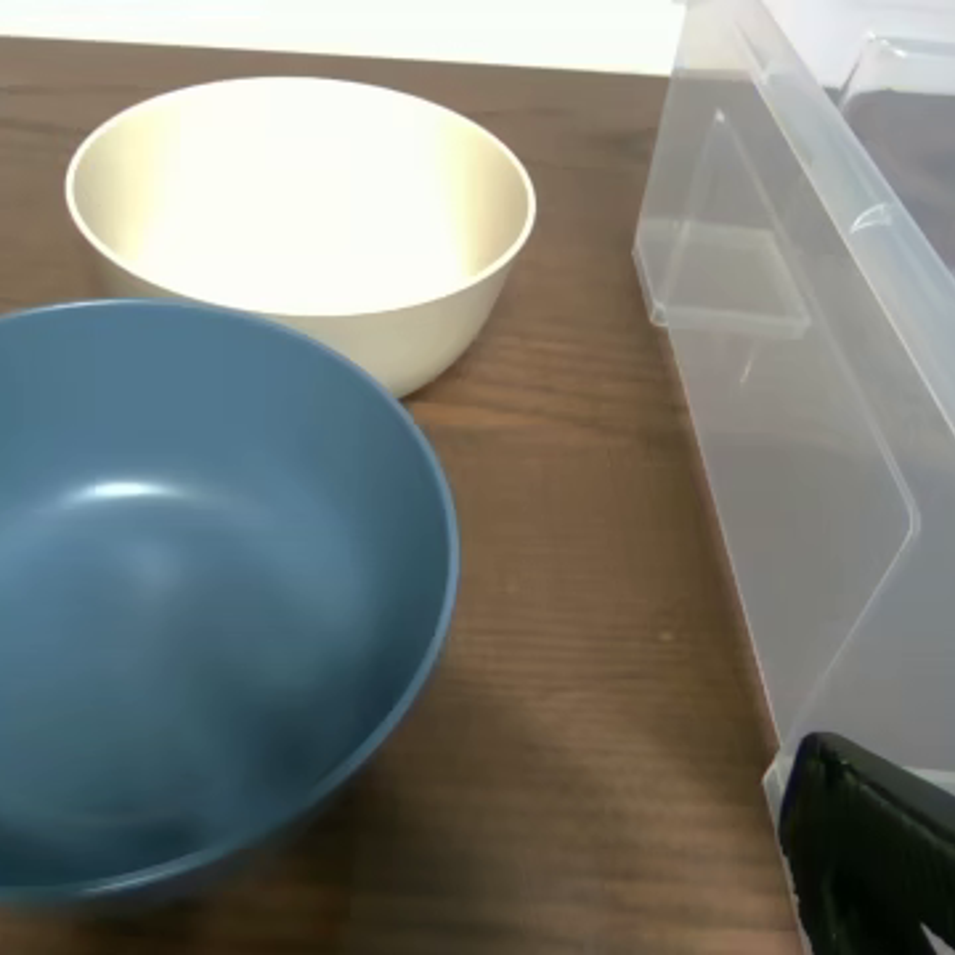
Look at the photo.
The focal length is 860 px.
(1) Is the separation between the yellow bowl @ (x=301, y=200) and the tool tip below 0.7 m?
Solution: Yep.
